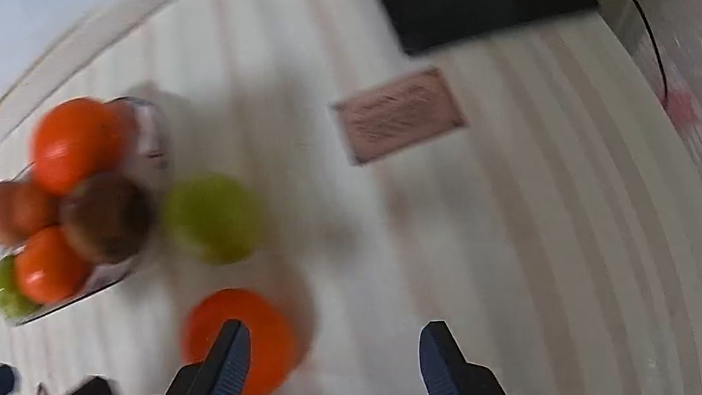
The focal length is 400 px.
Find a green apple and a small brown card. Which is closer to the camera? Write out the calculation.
Green apple: pixel (211, 212), depth ≈ 21.3 cm
Small brown card: pixel (413, 109), depth ≈ 23.9 cm
Depths: 21.3 < 23.9
Closer to the camera: green apple
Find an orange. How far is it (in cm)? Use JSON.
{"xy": [52, 273], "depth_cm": 24.2}
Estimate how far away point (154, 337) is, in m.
0.262
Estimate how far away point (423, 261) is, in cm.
21.9
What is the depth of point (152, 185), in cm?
27.4
